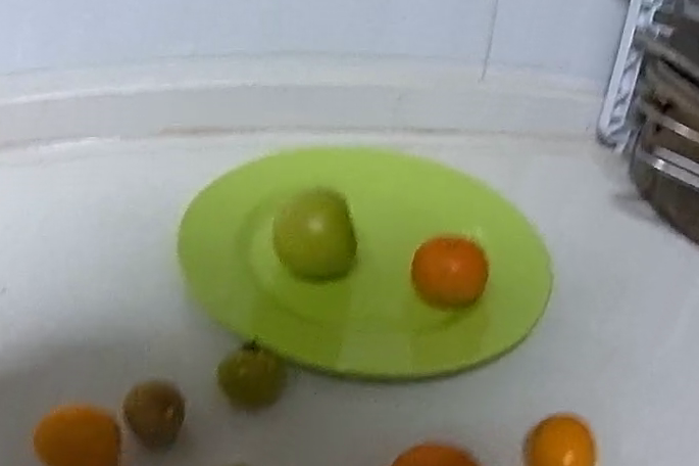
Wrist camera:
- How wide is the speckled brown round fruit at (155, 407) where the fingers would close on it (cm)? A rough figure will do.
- Just about 3 cm.
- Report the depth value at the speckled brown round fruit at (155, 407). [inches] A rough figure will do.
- 10 in from the camera.
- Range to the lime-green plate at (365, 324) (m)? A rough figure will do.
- The camera is 0.33 m from the lime-green plate at (365, 324).
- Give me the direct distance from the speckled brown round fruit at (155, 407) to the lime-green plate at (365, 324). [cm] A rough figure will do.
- I'd say 12 cm.
